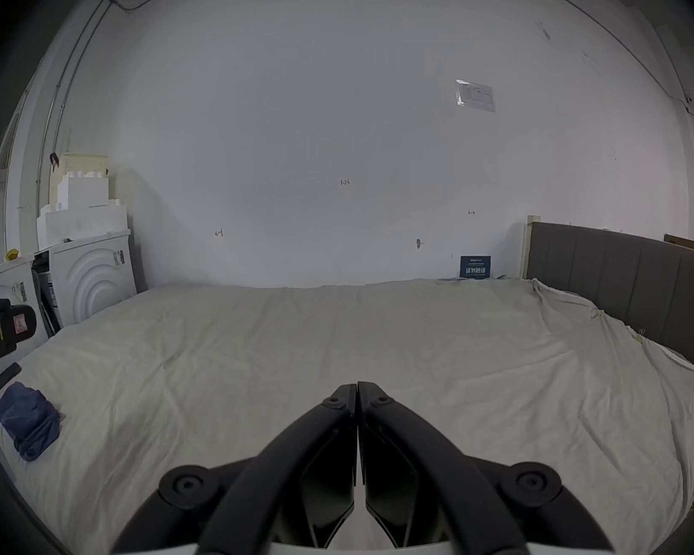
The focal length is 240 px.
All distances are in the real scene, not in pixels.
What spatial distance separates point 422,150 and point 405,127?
5.41 inches

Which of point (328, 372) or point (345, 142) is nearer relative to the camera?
point (328, 372)

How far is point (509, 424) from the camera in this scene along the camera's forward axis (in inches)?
10.76

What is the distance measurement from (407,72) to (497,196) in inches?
30.58

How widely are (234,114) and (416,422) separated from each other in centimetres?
138.9

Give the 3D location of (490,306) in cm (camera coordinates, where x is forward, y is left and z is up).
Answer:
(70.6, -47.4, -9.7)

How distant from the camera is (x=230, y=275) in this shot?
116.4 centimetres

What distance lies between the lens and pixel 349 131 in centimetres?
98.1

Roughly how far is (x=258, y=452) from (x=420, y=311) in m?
0.595

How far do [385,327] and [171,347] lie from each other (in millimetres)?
583

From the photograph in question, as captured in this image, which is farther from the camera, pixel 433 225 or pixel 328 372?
pixel 433 225

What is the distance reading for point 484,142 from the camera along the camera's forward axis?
95.5 centimetres

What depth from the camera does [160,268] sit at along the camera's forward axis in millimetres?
1171

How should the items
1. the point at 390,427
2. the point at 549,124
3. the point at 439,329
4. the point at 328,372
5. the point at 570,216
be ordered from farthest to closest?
the point at 570,216 → the point at 549,124 → the point at 439,329 → the point at 328,372 → the point at 390,427

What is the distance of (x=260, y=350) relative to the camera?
533 millimetres

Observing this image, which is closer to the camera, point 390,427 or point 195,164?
point 390,427

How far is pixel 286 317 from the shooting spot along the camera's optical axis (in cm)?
72.9

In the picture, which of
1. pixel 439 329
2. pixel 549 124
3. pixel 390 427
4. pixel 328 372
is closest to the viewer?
pixel 390 427

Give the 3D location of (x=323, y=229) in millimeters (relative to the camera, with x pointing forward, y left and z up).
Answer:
(1097, 110, 220)

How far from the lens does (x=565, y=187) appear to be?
0.969m

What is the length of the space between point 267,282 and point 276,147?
65.5 cm

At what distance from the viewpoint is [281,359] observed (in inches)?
19.71

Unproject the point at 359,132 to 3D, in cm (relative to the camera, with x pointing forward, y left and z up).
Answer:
(98.0, -4.7, 66.2)
